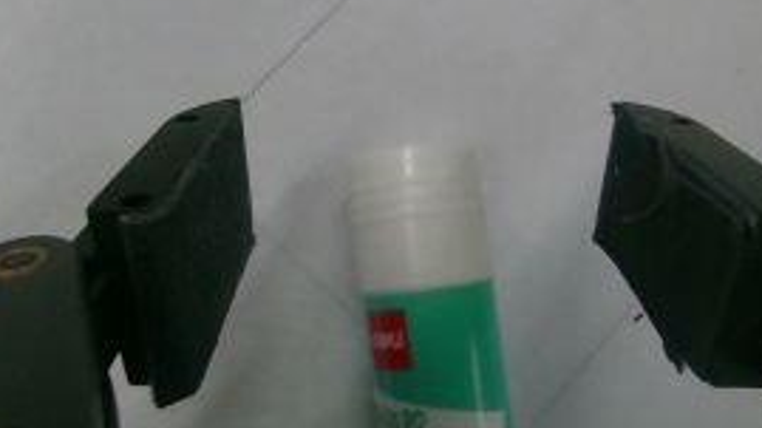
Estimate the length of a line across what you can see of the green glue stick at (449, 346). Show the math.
Real size: about 2.3 cm
Opposite edges: (373, 357), (499, 340)
Size in the image = sqrt((499 - 373)^2 + (357 - 340)^2) = 127 px
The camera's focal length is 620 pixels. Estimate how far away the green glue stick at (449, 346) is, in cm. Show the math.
Distance = focal length * real size / size in the image = 620 * 2.3 / 127 = 11.2 cm
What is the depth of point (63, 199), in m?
0.133
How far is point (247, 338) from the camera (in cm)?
13.1
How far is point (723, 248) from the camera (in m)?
0.079
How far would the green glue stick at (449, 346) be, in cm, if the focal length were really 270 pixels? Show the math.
Distance = focal length * real size / size in the image = 270 * 2.3 / 127 = 4.9 cm
